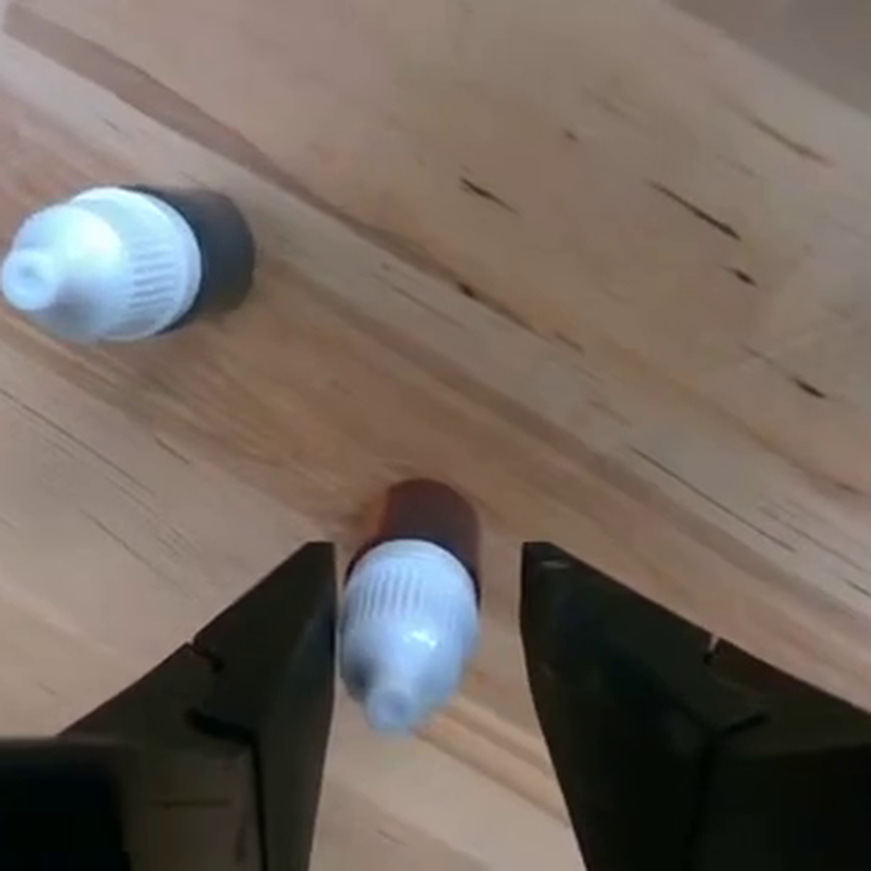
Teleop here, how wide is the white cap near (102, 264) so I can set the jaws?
17 mm
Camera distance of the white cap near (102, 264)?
79 mm
